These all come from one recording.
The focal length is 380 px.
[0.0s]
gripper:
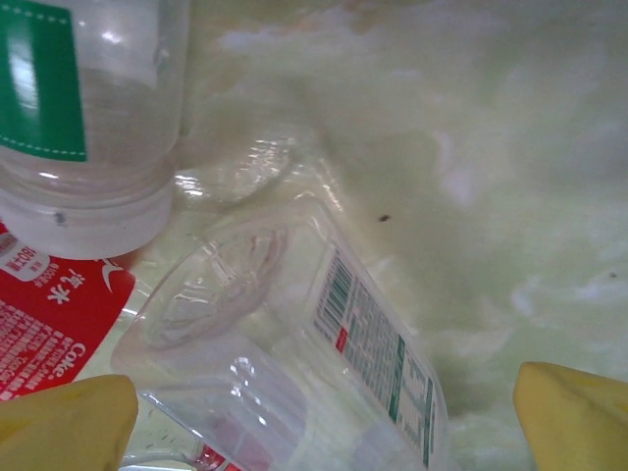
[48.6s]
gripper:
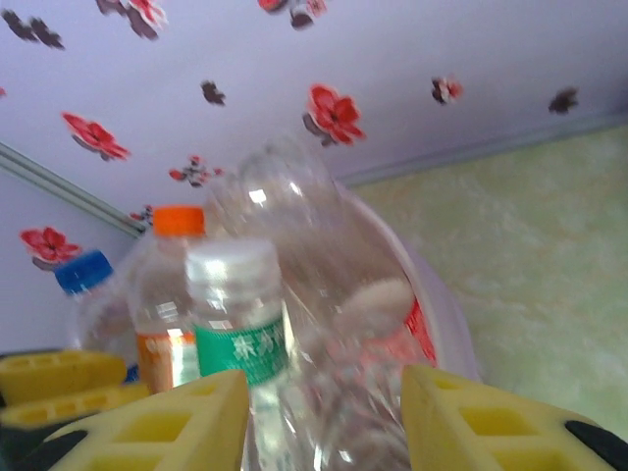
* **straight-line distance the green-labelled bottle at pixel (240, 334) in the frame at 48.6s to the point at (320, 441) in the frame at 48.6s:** 10.8 cm
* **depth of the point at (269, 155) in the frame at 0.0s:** 11.4 cm
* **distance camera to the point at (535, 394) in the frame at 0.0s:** 8.5 cm
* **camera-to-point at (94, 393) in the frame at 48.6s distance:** 18.2 cm
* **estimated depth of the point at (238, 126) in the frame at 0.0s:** 10.9 cm
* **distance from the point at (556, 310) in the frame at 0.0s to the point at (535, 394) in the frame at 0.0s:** 8.0 cm
